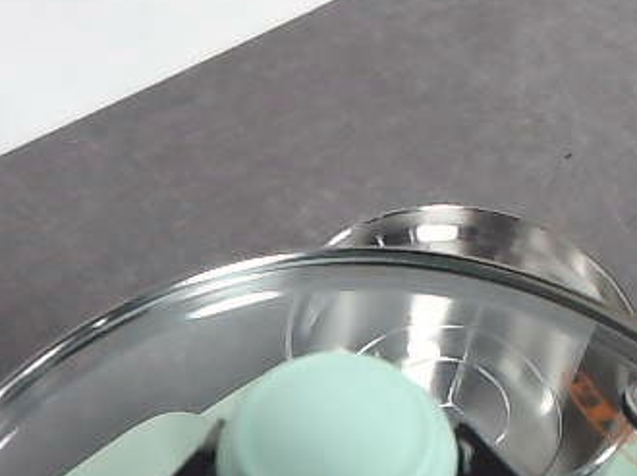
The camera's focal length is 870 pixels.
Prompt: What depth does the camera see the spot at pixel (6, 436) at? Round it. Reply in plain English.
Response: I'd say 16 cm.

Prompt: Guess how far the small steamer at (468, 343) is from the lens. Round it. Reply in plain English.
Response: Roughly 18 cm from the viewpoint.

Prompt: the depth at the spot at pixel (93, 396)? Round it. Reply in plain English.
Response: Around 17 cm.

